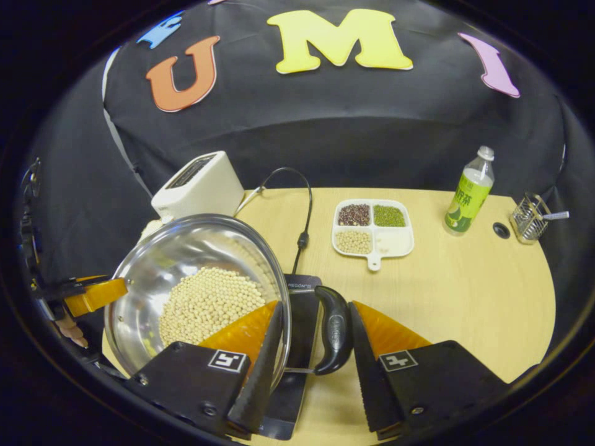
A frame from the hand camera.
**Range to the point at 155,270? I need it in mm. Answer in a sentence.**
I'd say 232 mm.

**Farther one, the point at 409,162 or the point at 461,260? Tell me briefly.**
Looks like the point at 409,162.

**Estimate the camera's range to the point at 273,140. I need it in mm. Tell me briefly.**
Looks like 565 mm.

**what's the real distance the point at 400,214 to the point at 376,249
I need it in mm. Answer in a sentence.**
My estimate is 122 mm.

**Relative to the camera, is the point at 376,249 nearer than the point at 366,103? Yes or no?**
Yes.

